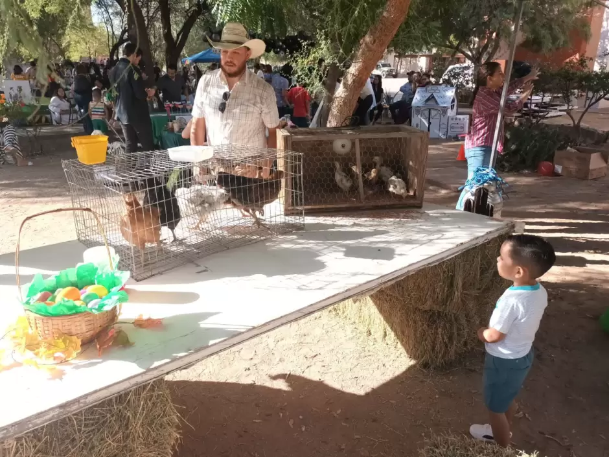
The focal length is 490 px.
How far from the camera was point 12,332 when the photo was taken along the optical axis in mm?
1437

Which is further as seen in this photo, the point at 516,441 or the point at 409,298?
the point at 409,298

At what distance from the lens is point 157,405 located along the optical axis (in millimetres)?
1627

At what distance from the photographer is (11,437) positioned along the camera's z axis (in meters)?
1.12

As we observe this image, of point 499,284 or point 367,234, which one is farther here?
point 499,284

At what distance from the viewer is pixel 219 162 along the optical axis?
2303mm

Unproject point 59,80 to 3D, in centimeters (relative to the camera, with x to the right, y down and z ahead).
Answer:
(-91, -55, 184)

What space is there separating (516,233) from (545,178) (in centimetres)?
484

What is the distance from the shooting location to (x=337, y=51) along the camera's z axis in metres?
3.74

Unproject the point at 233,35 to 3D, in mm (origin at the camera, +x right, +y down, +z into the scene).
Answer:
(-402, -1095, 2791)

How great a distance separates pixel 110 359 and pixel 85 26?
1.84 metres

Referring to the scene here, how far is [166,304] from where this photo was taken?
1.72 m

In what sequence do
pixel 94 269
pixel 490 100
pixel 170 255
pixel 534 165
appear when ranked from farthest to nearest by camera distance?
pixel 534 165 → pixel 490 100 → pixel 170 255 → pixel 94 269

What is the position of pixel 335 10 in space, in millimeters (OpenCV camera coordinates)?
(211, -1459, 3299)

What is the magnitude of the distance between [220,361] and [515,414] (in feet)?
5.57

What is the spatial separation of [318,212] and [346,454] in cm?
125

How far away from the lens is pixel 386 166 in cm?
295

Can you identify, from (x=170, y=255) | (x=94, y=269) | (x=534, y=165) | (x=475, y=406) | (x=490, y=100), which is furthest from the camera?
(x=534, y=165)

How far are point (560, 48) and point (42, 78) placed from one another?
1510cm

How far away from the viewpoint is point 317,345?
3254 mm

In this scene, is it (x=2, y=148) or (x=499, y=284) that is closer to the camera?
(x=499, y=284)

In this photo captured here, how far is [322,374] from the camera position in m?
2.95

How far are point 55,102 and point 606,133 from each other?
444 inches
